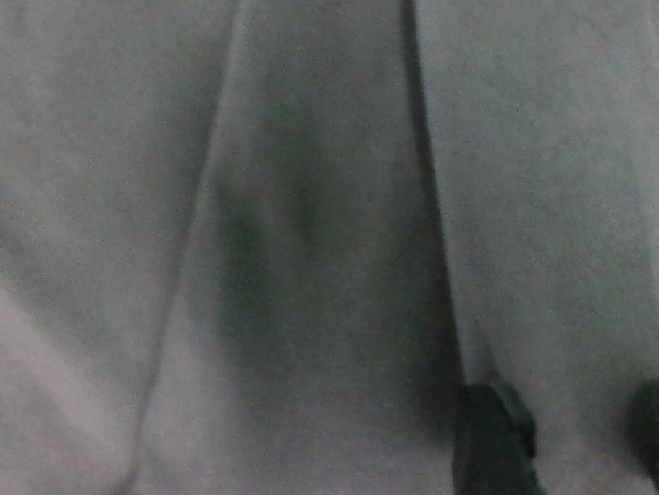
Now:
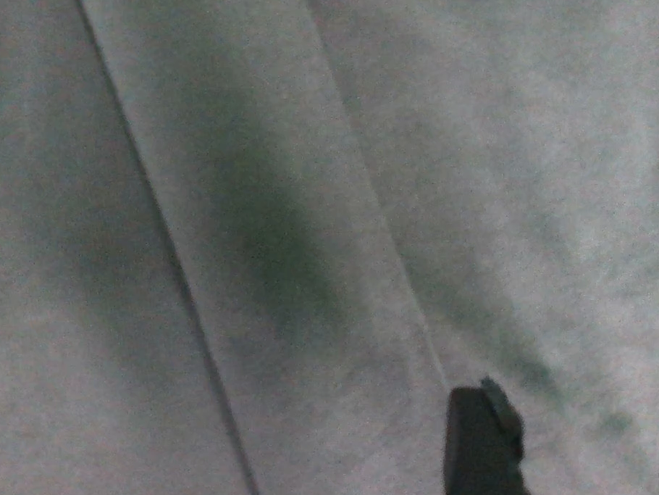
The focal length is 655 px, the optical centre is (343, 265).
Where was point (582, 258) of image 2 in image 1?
out of view
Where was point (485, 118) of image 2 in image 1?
out of view
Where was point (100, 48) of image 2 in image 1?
[445, 226]
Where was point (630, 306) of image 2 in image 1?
out of view
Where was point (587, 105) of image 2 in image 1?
out of view
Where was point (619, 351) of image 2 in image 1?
out of view
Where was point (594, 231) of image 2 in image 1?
out of view
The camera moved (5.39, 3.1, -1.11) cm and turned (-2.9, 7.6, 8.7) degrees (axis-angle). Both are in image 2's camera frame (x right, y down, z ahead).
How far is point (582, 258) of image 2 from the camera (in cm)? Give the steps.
In image 1: out of view, so can't triangulate
Depth ≈ 16.3 cm
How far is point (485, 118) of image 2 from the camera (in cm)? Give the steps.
In image 1: out of view, so can't triangulate
Depth ≈ 15.6 cm
